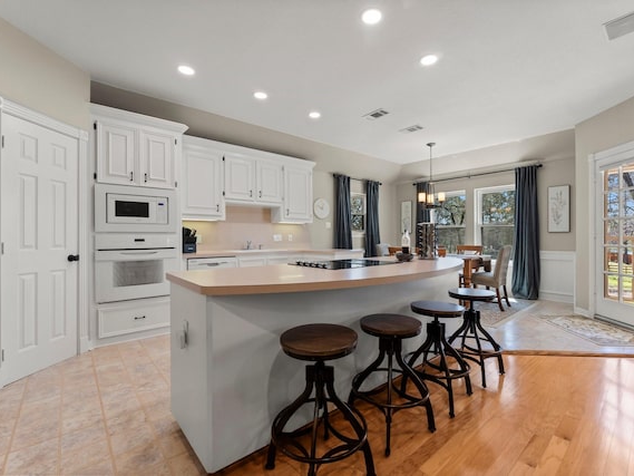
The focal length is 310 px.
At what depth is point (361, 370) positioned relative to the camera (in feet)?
6.90

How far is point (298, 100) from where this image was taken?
3634mm

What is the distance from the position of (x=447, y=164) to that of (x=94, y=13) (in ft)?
18.5

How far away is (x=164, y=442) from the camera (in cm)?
172

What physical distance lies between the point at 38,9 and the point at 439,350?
363 cm

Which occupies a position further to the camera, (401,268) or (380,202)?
(380,202)

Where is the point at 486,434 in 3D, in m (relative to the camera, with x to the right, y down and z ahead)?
(0.94, 1.09, 1.70)

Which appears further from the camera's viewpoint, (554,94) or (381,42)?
(554,94)

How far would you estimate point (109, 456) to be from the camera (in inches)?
63.9

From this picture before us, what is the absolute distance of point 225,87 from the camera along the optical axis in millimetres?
3331

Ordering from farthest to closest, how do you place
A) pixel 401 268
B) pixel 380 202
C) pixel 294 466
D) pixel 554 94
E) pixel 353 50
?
pixel 380 202, pixel 554 94, pixel 353 50, pixel 401 268, pixel 294 466

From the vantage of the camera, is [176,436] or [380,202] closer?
[176,436]

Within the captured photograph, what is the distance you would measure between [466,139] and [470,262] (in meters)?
2.02

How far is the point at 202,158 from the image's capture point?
4.13 metres

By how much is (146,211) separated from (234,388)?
2535 mm

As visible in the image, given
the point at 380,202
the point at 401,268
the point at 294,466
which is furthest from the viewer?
the point at 380,202

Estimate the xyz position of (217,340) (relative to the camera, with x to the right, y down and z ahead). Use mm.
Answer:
(-447, 466, 1449)

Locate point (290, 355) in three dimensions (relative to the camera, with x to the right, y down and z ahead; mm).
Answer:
(-116, 521, 1405)

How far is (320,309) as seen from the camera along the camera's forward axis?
1830 millimetres

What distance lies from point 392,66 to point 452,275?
2.01 meters

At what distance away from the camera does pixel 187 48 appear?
104 inches

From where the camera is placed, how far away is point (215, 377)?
1439 mm

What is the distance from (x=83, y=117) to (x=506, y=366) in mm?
4387
